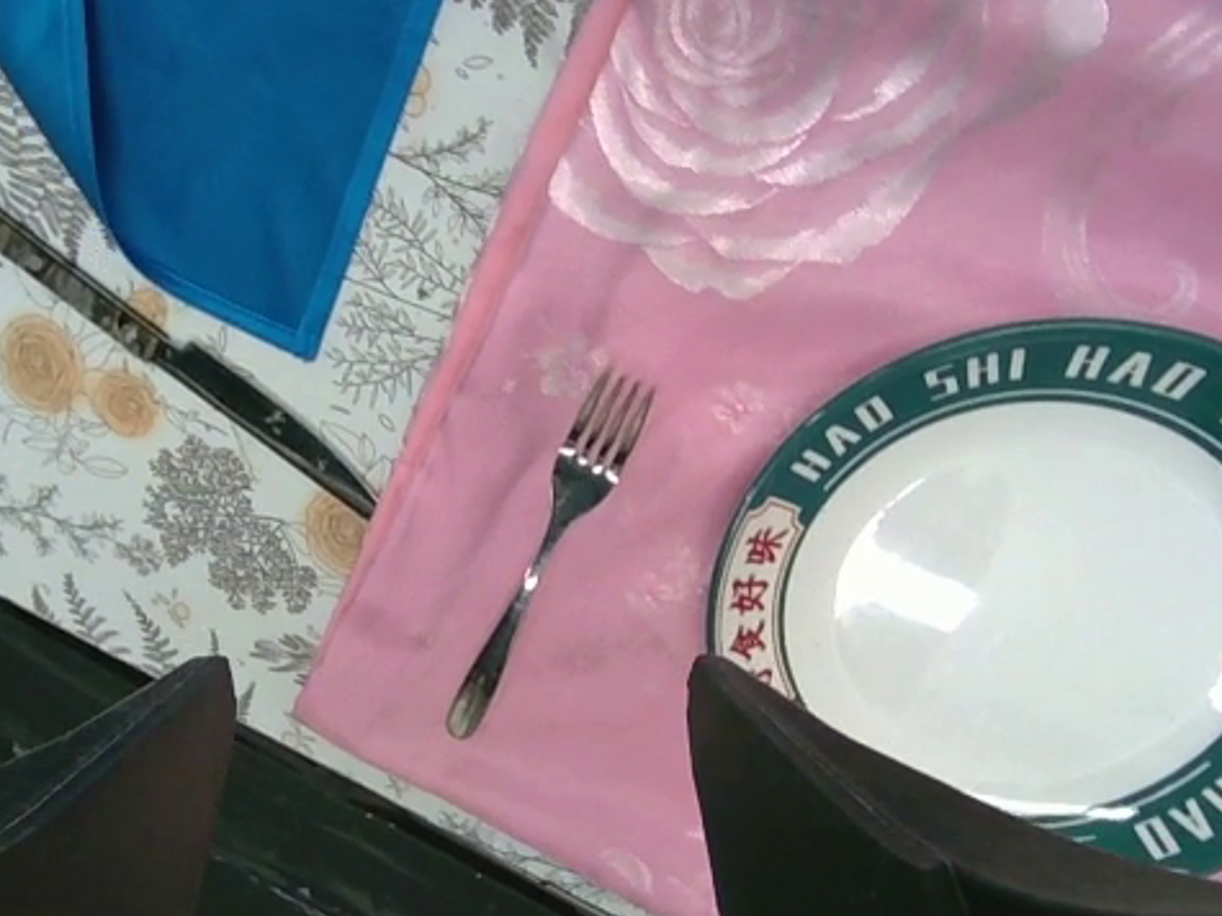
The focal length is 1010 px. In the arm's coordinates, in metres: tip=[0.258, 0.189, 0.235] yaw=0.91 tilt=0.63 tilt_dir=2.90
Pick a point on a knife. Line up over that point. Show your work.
Knife: pixel (263, 415)
Spot straight below the gripper: (645, 422)
Offset right in the picture ≈ -0.146 m
Offset up in the picture ≈ -0.005 m
Picture right, in the arm's axes = (cos(yaw), sin(yaw)) = (cos(0.91), sin(0.91)) = (0.614, 0.790)
Picture up, in the arm's axes = (-sin(yaw), cos(yaw)) = (-0.790, 0.614)
Move = offset right × picture right + offset up × picture up = -0.146 × (0.614, 0.790) + (-0.005) × (-0.790, 0.614) = (-0.086, -0.118) m
Target = tip + move = (0.258, 0.189) + (-0.086, -0.118) = (0.172, 0.071) m
Distance to move = √((-0.086)² + (-0.118)²) = 0.146 m
Lined up before the move (within 0.02 m)? 0.146 ≥ 0.02, so no
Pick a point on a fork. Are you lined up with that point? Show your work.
Fork: pixel (611, 420)
Spot straight below the gripper: (645, 422)
Offset right in the picture ≈ -0.013 m
Offset up in the picture ≈ 0.000 m
Picture right, in the arm's axes = (cos(yaw), sin(yaw)) = (cos(0.91), sin(0.91)) = (0.614, 0.790)
Picture up, in the arm's axes = (-sin(yaw), cos(yaw)) = (-0.790, 0.614)
Move = offset right × picture right + offset up × picture up = -0.013 × (0.614, 0.790) + 0.000 × (-0.790, 0.614) = (-0.008, -0.010) m
Target = tip + move = (0.258, 0.189) + (-0.008, -0.010) = (0.250, 0.179) m
Distance to move = √((-0.008)² + (-0.010)²) = 0.013 m
Lined up (within 0.02 m)? 0.013 < 0.02, so yes
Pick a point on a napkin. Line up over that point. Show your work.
Napkin: pixel (834, 145)
Spot straight below the gripper: (645, 422)
Offset right in the picture ≈ 0.052 m
Offset up in the picture ≈ 0.088 m
Picture right, in the arm's axes = (cos(yaw), sin(yaw)) = (cos(0.91), sin(0.91)) = (0.614, 0.790)
Picture up, in the arm's axes = (-sin(yaw), cos(yaw)) = (-0.790, 0.614)
Move = offset right × picture right + offset up × picture up = 0.052 × (0.614, 0.790) + 0.088 × (-0.790, 0.614) = (-0.038, 0.095) m
Target = tip + move = (0.258, 0.189) + (-0.038, 0.095) = (0.220, 0.284) m
Distance to move = √((-0.038)² + 0.095²) = 0.102 m
Lined up before the move (within 0.02 m)? 0.102 ≥ 0.02, so no
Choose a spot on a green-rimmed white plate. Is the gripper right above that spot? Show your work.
Green-rimmed white plate: pixel (1012, 562)
Spot straight below the gripper: (645, 422)
Offset right in the picture ≈ 0.120 m
Offset up in the picture ≈ -0.039 m
Picture right, in the arm's axes = (cos(yaw), sin(yaw)) = (cos(0.91), sin(0.91)) = (0.614, 0.790)
Picture up, in the arm's axes = (-sin(yaw), cos(yaw)) = (-0.790, 0.614)
Move = offset right × picture right + offset up × picture up = 0.120 × (0.614, 0.790) + (-0.039) × (-0.790, 0.614) = (0.104, 0.071) m
Target = tip + move = (0.258, 0.189) + (0.104, 0.071) = (0.362, 0.260) m
Distance to move = √(0.104² + 0.071²) = 0.126 m
Lined up (within 0.02 m)? 0.126 ≥ 0.02, so no
